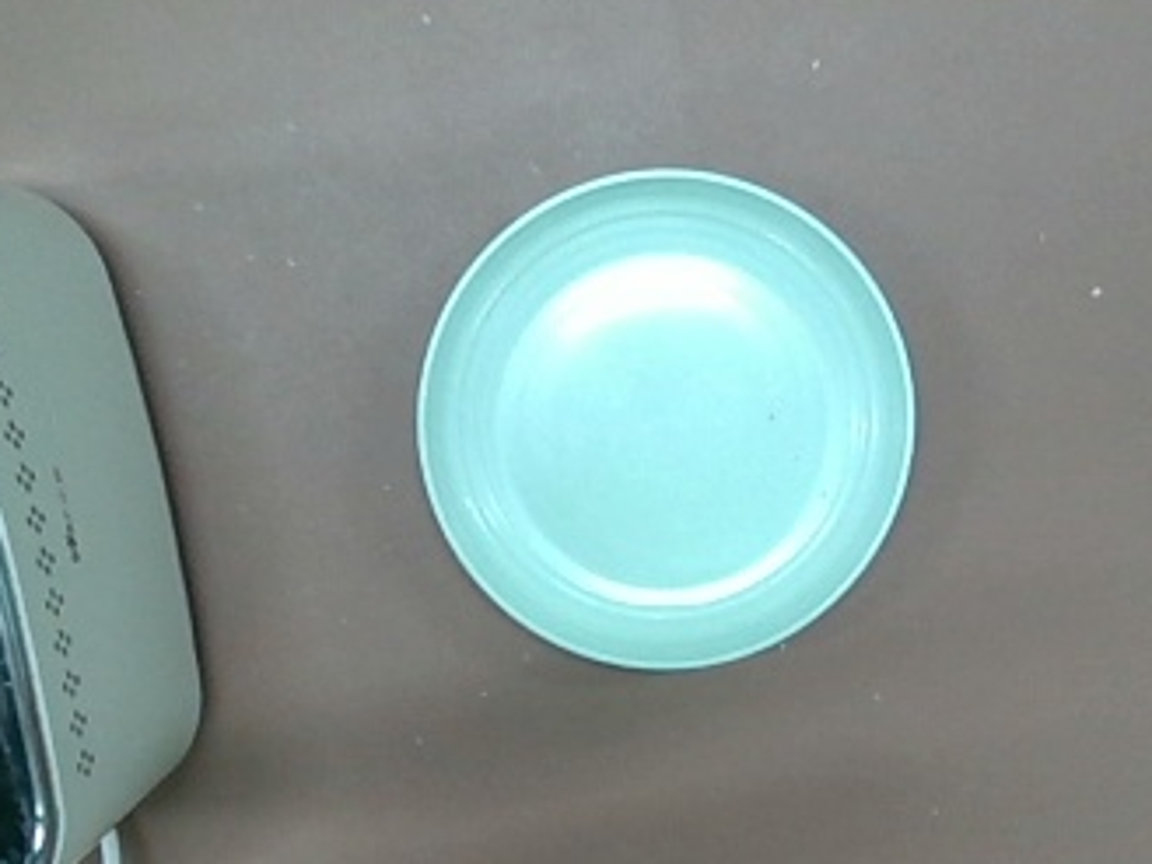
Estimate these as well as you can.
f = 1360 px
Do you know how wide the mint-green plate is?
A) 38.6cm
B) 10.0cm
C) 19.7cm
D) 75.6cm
C)
